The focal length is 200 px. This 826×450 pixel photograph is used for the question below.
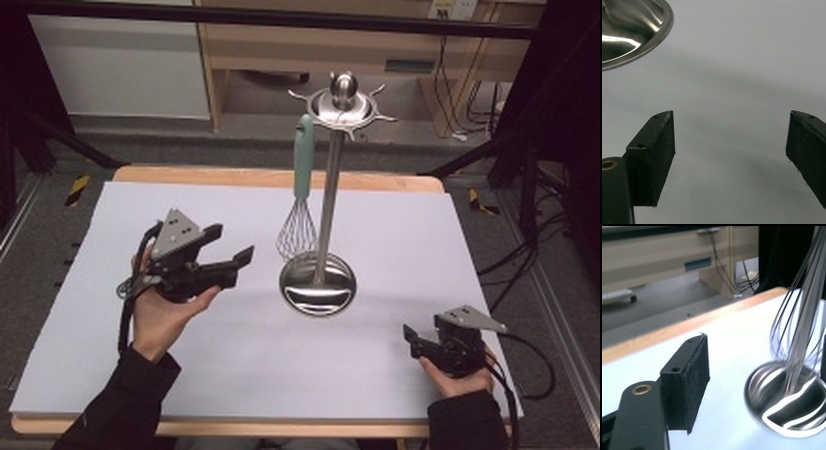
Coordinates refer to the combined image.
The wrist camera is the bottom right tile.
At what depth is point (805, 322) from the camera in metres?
0.239

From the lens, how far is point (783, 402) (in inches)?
11.99

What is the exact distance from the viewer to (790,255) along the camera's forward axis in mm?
1102

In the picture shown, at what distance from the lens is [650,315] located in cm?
177.2

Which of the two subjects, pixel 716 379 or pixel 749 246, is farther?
pixel 749 246

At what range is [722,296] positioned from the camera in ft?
6.349

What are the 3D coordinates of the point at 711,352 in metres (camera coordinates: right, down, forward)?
(-0.003, 0.030, 0.419)

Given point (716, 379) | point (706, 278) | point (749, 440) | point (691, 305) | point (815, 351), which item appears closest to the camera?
point (749, 440)

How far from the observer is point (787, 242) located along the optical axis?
1.085m

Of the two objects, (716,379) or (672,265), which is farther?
(672,265)

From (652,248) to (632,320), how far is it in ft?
2.036

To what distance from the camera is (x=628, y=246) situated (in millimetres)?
1304

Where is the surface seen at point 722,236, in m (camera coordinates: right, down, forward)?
(0.069, -0.755, 1.511)

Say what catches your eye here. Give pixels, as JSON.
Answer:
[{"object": "whisk wires", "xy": [806, 305]}]

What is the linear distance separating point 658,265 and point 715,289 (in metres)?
0.698

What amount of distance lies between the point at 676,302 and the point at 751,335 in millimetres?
1549

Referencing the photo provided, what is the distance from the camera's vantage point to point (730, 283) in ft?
5.790

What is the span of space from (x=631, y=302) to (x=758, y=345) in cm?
179.7
